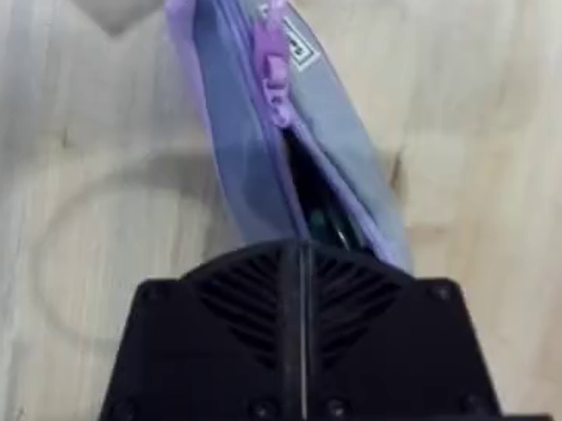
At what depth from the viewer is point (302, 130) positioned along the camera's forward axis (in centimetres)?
27.0

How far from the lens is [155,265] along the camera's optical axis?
0.371m

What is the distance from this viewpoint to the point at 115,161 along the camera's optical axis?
14.11 inches

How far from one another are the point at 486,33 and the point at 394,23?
62 millimetres

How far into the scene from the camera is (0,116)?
0.349 meters

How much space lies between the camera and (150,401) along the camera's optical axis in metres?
0.131

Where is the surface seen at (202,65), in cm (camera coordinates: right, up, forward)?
(-4.3, 7.9, 31.0)

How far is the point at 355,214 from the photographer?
0.271m

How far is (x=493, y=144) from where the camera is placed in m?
0.376

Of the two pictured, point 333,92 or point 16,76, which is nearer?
point 333,92

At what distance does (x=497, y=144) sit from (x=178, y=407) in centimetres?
31.2

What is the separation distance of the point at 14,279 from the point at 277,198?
19.4cm

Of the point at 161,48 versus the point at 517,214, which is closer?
the point at 161,48

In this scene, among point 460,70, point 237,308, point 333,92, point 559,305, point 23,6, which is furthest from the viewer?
point 559,305

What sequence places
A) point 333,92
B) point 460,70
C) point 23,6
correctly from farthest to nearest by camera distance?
point 460,70 > point 23,6 > point 333,92

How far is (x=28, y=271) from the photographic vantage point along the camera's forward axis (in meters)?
0.365

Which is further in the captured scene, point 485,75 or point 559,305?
point 559,305

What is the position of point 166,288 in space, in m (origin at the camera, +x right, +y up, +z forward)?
(-0.033, -0.023, 0.164)

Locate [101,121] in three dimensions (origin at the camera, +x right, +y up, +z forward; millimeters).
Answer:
(-111, 55, 354)

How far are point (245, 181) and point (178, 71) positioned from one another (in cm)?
10.3

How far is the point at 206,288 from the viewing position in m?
0.166

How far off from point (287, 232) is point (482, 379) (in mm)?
159

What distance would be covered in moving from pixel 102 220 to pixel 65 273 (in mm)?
42
